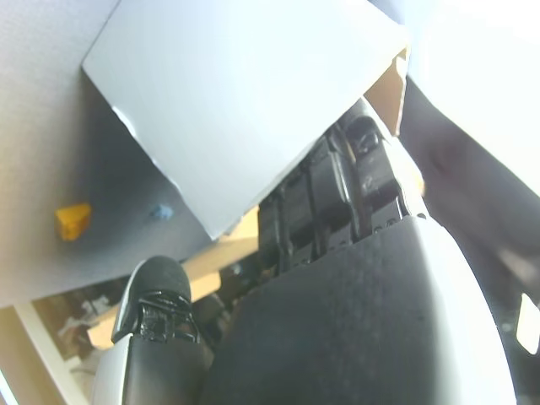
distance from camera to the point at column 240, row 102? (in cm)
It's 14.5 centimetres away.
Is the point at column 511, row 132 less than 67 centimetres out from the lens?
Yes.
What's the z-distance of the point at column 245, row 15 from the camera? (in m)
0.146 metres, roughly.
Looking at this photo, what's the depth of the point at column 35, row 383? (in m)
Somewhere near 0.478 metres.
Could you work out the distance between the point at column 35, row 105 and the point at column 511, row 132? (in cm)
Around 49.4 centimetres.
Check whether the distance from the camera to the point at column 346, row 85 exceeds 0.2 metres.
No.
